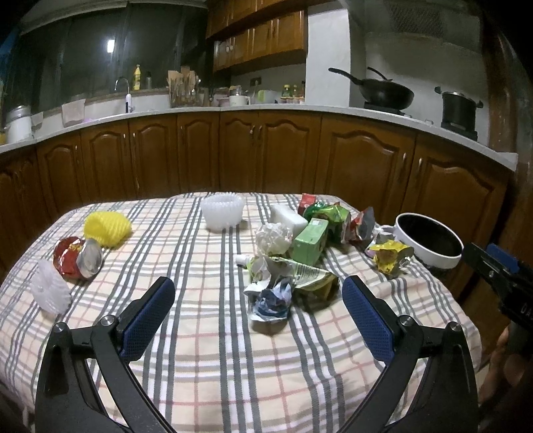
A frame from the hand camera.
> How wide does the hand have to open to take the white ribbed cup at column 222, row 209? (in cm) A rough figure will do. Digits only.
8
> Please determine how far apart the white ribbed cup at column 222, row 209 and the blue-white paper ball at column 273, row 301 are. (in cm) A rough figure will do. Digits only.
20
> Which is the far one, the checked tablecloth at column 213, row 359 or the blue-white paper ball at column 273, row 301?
blue-white paper ball
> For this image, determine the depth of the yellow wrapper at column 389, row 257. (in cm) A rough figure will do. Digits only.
26
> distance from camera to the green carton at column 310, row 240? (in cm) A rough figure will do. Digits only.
28
